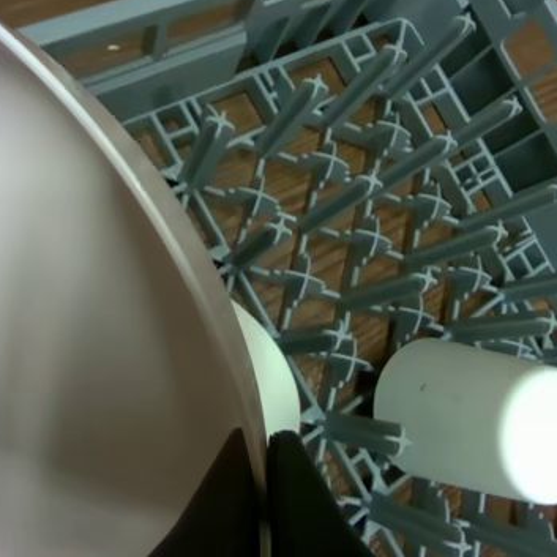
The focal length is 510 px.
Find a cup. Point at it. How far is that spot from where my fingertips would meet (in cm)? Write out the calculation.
Where the fingertips would meet: at (261, 458), depth ≈ 9.5 cm
Cup: at (488, 423), depth ≈ 21.2 cm
Forward = object depth − fingertip depth = 21.2 − 9.5 = 11.7 cm
Right of the fingertips ≈ 9.4 cm
Down from the fingertips ≈ 2.9 cm
Total distance = √(forward² + right² + down²) = √(11.7² + 9.4² + 2.9²) = 15.3 cm
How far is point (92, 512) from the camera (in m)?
0.107
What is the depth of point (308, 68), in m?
0.337
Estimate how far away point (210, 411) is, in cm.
9.2
